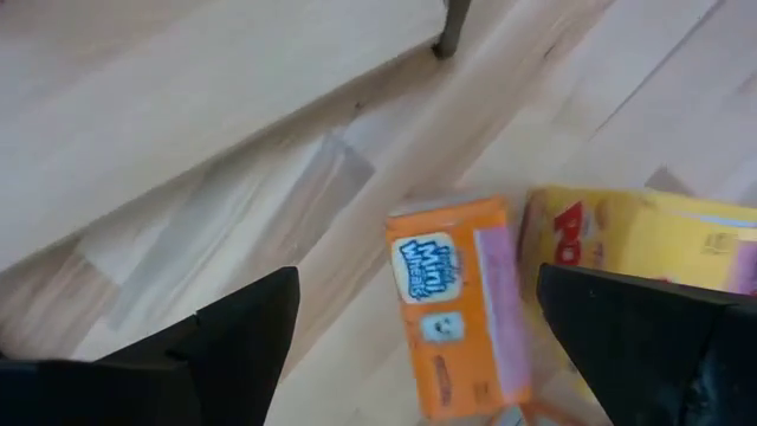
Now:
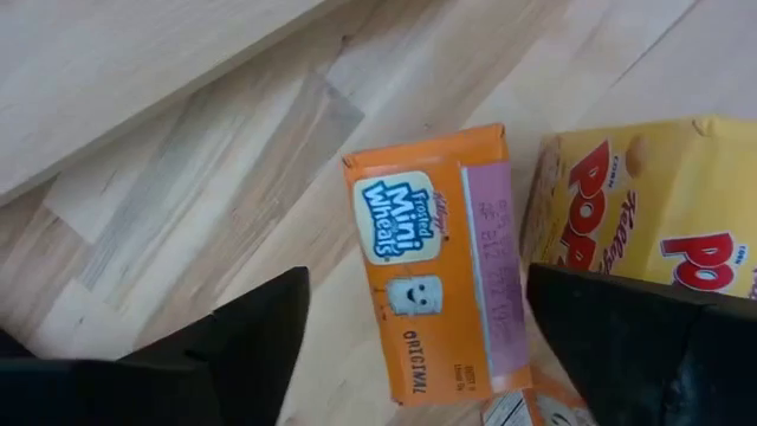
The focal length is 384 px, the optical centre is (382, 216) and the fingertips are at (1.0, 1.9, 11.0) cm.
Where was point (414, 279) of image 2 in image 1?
[441, 314]
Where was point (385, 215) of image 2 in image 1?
[417, 266]
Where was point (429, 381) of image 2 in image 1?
[453, 396]
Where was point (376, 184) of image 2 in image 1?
[410, 242]
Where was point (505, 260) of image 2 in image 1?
[509, 299]
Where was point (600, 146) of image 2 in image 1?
[576, 204]
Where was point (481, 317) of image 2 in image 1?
[493, 344]
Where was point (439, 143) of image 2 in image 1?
[457, 211]
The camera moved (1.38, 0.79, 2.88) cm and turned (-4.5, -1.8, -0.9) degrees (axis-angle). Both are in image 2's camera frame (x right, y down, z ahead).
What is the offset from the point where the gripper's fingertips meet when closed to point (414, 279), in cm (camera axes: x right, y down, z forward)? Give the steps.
Same point in image 1: (441, 314)
Lens distortion: small
Corrected for the turn = (441, 314) rotated by (4.5, 1.8, 0.9) degrees = (451, 284)
Parallax in x = 451 - 414 = 37 px
Pixels from centre = 451 - 382 = 69 px
Depth = (focal length · move right - pixels from centre · move ahead) / parallax = (384 · 1.38 - 69 · 2.88) / 37 = (529.92 - 198.72) / 37 = 331.2 / 37 = 9.0 cm
Right of the camera = (x - centre x) · depth / focal length = (414 - 382) · 9.0 / 384 = 0.8 cm
Down from the camera = (y - centre y) · depth / focal length = (279 - 216) · 9.0 / 384 = 1.5 cm
Offset = (right, down, depth) - fingertips = (0.8, 1.5, 9.0) - (1.0, 1.9, 11.0) = (-0.2, -0.4, -2.0) cm
Would closing now pinch that exact spot? maybe
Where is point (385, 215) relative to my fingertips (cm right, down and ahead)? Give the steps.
Same point in image 1: (417, 266)
Lens distortion: small
Corrected for the turn = (417, 266) rotated by (4.5, 1.8, 0.9) degrees = (428, 236)
Parallax in x = 428 - 385 = 43 px
Pixels from centre = 428 - 382 = 46 px
Depth = (focal length · move right - pixels from centre · move ahead) / parallax = (384 · 1.38 - 46 · 2.88) / 43 = (529.92 - 132.48) / 43 = 397.44 / 43 = 9.2 cm
Right of the camera = (x - centre x) · depth / focal length = (385 - 382) · 9.2 / 384 = 0.1 cm
Down from the camera = (y - centre y) · depth / focal length = (215 - 216) · 9.2 / 384 = 0.0 cm
Offset = (right, down, depth) - fingertips = (0.1, 0.0, 9.2) - (1.0, 1.9, 11.0) = (-0.9, -1.9, -1.8) cm
Would closing now pinch that exact spot? no
